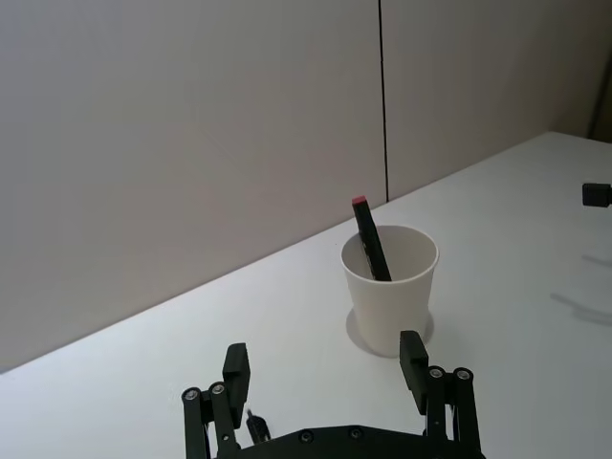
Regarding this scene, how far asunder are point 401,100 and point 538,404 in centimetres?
41.3

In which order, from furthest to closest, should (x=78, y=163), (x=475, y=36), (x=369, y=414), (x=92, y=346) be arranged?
(x=475, y=36)
(x=92, y=346)
(x=78, y=163)
(x=369, y=414)

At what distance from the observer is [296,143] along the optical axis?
1.619 ft

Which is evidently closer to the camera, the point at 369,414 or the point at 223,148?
the point at 369,414

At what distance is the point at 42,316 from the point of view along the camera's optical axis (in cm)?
41.6

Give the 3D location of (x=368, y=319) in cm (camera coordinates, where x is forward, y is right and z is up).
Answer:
(35.2, 5.7, -9.0)

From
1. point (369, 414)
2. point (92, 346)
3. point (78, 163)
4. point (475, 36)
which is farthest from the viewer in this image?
point (475, 36)

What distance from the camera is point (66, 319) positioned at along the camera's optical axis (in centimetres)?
43.1

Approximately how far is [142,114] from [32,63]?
0.319ft

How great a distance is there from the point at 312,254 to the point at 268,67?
0.254 metres

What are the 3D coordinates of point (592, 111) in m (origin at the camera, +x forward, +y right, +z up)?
(0.836, 0.638, 0.252)

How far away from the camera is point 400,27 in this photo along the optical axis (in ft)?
1.650

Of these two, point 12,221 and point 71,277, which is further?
point 71,277

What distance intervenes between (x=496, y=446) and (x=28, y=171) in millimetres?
481

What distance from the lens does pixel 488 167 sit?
697mm

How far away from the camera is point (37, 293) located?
0.404m

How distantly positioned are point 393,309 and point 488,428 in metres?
0.123

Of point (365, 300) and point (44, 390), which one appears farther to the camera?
point (44, 390)

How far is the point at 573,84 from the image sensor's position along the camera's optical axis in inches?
29.82

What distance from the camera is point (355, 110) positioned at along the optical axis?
0.519 meters

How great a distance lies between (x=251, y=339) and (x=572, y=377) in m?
0.316

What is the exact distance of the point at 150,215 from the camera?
0.434m

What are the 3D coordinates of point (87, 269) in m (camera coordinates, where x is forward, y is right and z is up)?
(0.422, -0.248, -0.051)
